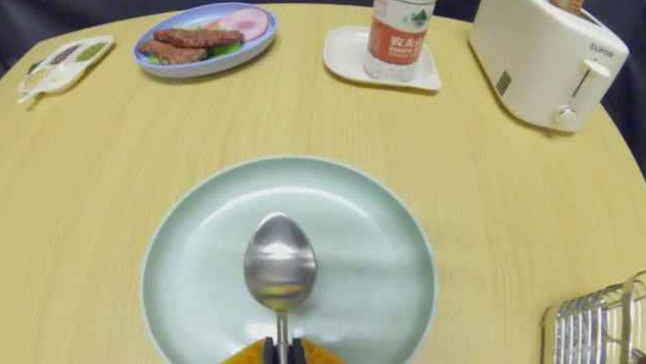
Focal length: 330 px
Operator: Guess how far the spot at pixel (x=76, y=273) is from the lens. In cm, please. Digits only.
Robot: 21.1
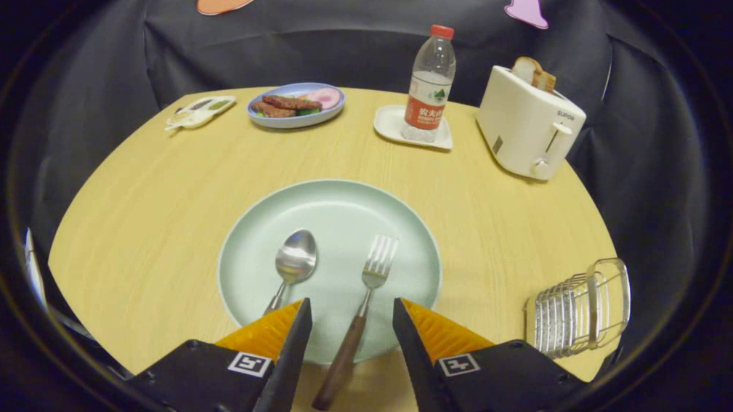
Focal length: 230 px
Operator: Guess how far the pale green plate at (x=335, y=205) is from the lens. In cm, please. Digits only.
Robot: 25.5
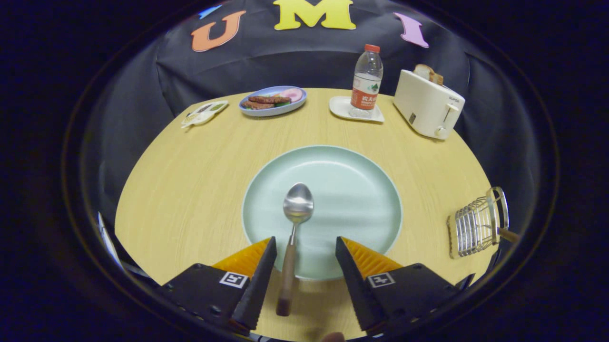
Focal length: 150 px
Operator: Guess how far the small white tray at (x=341, y=107) is from the lens. In cm, please. Digits only.
Robot: 38.0
